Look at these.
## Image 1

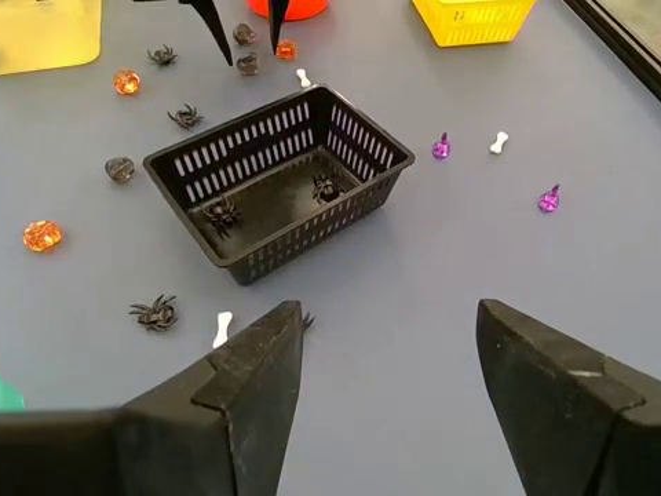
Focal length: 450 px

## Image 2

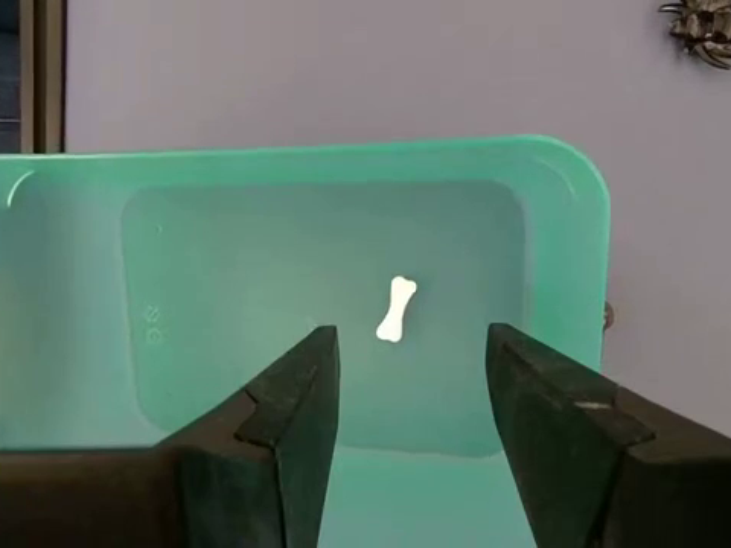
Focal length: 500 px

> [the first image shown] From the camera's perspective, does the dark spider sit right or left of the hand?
Left.
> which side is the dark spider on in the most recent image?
Right.
